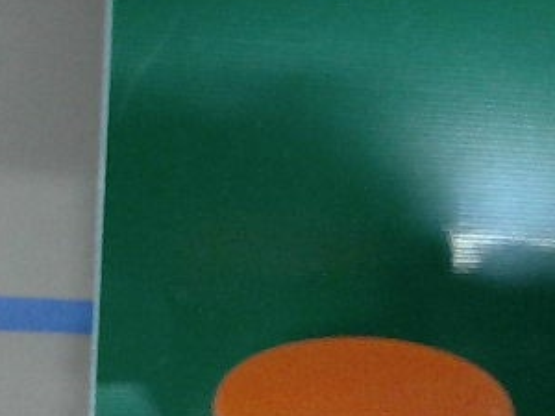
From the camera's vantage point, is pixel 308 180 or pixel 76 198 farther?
pixel 76 198

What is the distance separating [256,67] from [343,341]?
0.054 meters

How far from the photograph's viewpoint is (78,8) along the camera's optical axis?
22.1 cm

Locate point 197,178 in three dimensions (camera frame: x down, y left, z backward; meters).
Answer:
(-0.006, 0.015, -0.162)

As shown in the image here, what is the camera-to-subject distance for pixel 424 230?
0.552 ft

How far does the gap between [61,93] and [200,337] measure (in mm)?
89

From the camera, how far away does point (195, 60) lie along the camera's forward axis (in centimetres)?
15.6

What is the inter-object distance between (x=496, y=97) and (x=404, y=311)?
0.046 metres

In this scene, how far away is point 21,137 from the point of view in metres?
0.229

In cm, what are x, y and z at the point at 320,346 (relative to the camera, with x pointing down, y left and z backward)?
(2.6, -0.8, -16.3)

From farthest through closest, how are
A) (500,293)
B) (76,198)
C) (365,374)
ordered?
(76,198) > (500,293) > (365,374)

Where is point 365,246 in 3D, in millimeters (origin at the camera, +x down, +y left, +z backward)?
(8, -17, -168)

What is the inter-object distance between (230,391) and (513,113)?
74 millimetres

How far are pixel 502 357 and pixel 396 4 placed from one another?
0.248 feet

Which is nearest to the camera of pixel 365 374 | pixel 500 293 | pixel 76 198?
pixel 365 374

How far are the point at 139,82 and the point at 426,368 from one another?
73mm

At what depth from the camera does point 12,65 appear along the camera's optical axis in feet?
0.733

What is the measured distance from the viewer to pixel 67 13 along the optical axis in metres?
0.221

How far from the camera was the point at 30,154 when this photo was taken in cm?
23.0

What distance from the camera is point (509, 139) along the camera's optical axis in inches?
6.47

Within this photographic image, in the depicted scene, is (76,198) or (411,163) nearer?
(411,163)

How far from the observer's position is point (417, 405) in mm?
142

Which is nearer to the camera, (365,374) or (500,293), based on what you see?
(365,374)
